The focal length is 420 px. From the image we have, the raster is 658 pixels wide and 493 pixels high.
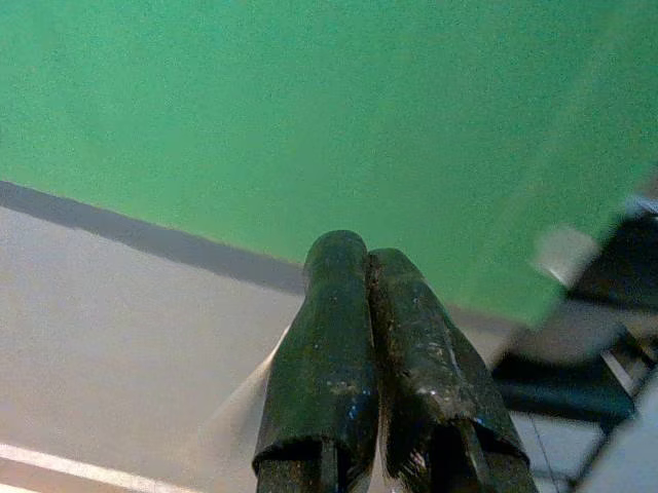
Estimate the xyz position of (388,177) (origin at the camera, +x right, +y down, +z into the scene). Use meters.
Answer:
(0.044, -0.048, 0.311)

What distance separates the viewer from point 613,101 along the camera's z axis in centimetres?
26.9

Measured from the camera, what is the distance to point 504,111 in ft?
0.912

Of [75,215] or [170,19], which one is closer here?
[170,19]

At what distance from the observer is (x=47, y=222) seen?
37.3 centimetres

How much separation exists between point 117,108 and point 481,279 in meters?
0.316

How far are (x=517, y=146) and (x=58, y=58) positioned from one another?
0.327 m

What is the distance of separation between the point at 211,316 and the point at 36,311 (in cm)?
19.5

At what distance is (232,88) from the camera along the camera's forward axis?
0.288 m

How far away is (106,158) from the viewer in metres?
0.326

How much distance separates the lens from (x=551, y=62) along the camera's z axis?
260mm

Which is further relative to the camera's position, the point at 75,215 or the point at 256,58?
the point at 75,215

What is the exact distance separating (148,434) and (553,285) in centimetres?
52.4

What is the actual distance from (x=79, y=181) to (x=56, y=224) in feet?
0.209

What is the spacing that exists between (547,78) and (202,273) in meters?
0.314

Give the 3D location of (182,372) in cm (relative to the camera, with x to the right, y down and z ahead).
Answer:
(-16.5, 14.7, 46.7)

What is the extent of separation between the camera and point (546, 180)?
30.0 centimetres

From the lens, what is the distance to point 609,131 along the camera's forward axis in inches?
11.00

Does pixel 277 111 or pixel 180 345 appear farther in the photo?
pixel 180 345

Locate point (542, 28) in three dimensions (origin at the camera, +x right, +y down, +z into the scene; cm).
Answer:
(13.0, -13.0, 25.2)

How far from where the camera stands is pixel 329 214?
0.332m
